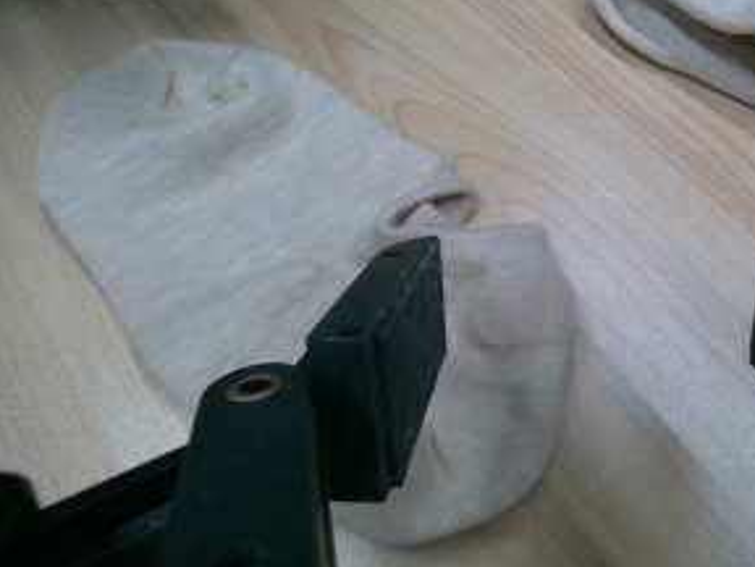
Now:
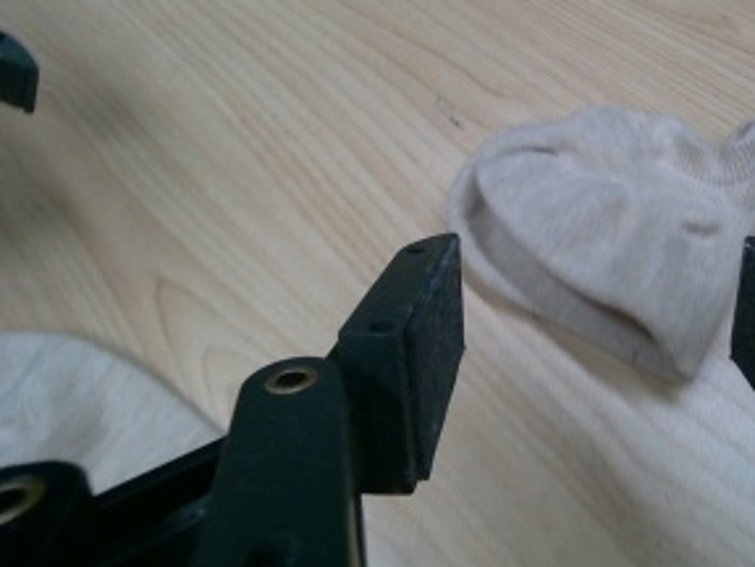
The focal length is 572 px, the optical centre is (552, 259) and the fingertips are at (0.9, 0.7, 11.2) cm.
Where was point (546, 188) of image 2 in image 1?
out of view
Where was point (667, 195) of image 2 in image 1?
out of view
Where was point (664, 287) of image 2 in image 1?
out of view
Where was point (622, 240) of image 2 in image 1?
out of view
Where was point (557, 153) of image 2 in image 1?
out of view
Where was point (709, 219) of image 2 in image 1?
out of view
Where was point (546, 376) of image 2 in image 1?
[677, 112]
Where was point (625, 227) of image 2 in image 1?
out of view
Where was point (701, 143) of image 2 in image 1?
out of view
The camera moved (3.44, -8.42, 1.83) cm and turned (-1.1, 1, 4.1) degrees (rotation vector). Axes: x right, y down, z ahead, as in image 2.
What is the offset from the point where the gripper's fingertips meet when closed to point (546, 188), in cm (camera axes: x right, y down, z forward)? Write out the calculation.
Same point in image 1: out of view, so can't triangulate
Estimated depth ~ 16.4 cm
Right of the camera = (x - centre x) * depth / focal length = (546 - 552) * 16.4 / 572 = -0.2 cm
Down from the camera = (y - centre y) * depth / focal length = (188 - 259) * 16.4 / 572 = -2.0 cm
Offset = (right, down, depth) - fingertips = (-0.2, -2.0, 16.4) - (0.9, 0.7, 11.2) = (-1.1, -2.7, 5.2) cm
Between the fingers? no
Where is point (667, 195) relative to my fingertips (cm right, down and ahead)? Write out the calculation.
Same point in image 1: out of view, so can't triangulate
Estimated depth ~ 16.6 cm
Right of the camera = (x - centre x) * depth / focal length = (667 - 552) * 16.6 / 572 = 3.3 cm
Down from the camera = (y - centre y) * depth / focal length = (195 - 259) * 16.6 / 572 = -1.9 cm
Offset = (right, down, depth) - fingertips = (3.3, -1.9, 16.6) - (0.9, 0.7, 11.2) = (2.4, -2.6, 5.4) cm
Between the fingers? no
